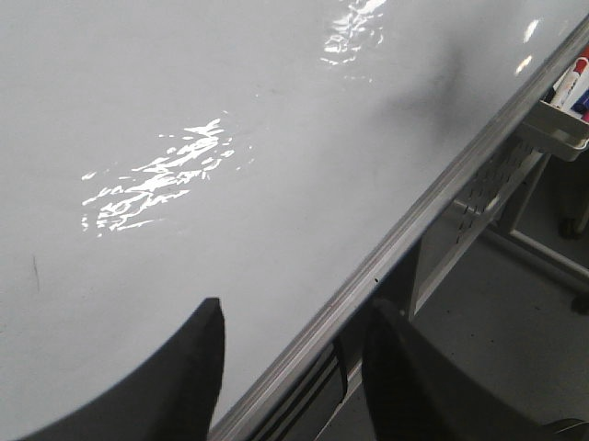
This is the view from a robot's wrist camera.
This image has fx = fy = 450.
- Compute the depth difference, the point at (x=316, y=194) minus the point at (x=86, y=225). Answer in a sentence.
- Seen from the camera, the point at (x=316, y=194) lies further off than the point at (x=86, y=225) by about 63 millimetres.
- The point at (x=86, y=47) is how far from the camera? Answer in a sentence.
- In camera coordinates, the point at (x=86, y=47) has a depth of 215 millimetres.
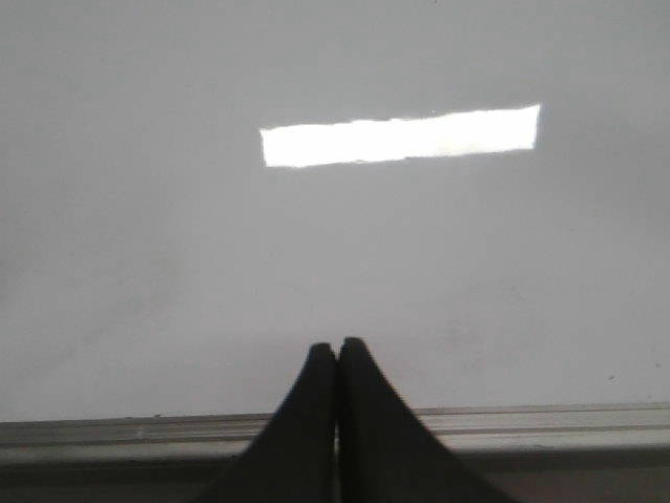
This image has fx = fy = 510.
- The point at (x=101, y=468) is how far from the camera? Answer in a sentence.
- In camera coordinates, the point at (x=101, y=468) has a depth of 237 millimetres.
